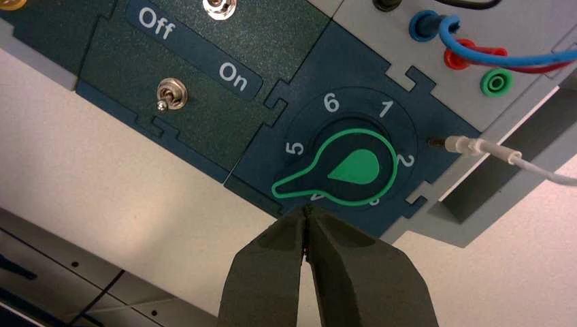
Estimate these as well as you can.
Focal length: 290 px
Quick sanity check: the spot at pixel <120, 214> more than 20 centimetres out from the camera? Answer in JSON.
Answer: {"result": true}
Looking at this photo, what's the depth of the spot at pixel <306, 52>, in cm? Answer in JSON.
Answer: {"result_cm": 14.4}
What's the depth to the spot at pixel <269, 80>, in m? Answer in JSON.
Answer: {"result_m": 0.151}
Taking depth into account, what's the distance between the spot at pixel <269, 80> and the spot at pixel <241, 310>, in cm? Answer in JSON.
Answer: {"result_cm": 11.3}
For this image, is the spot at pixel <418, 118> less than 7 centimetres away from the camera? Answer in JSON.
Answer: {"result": false}
